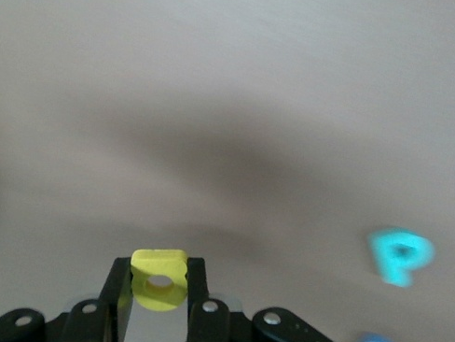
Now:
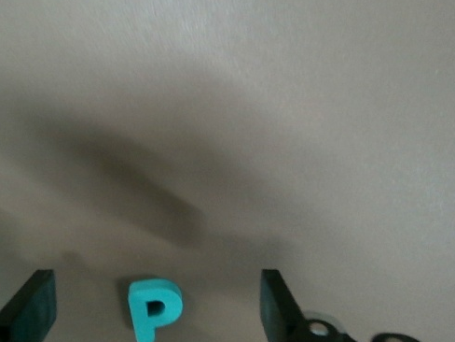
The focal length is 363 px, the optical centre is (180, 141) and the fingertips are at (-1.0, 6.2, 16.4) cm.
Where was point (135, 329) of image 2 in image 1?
[385, 272]
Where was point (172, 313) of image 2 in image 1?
[420, 256]
